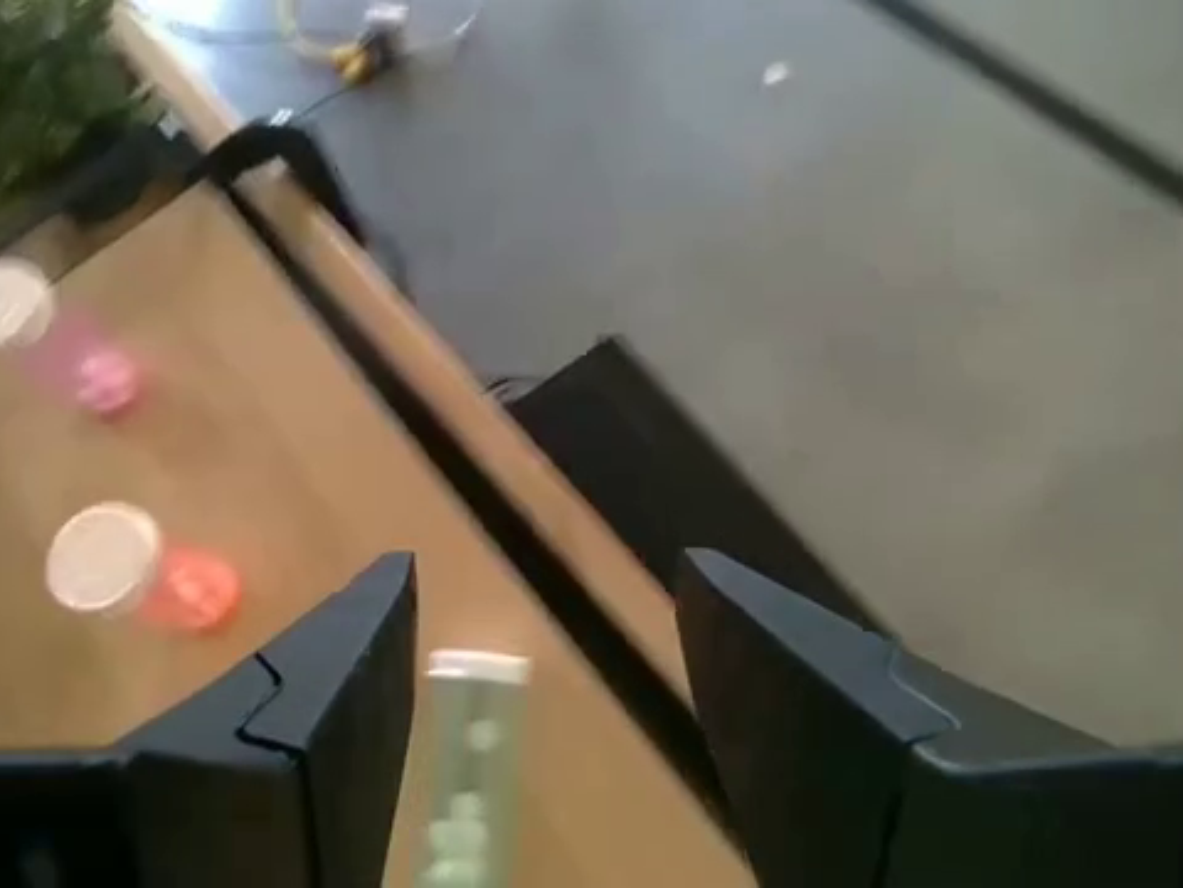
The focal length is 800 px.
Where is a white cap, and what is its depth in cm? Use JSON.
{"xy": [104, 556], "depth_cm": 19.5}
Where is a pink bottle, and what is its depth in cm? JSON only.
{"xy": [11, 316], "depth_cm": 22.3}
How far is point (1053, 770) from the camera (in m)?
0.047
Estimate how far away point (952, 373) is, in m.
1.257
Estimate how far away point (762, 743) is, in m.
0.082
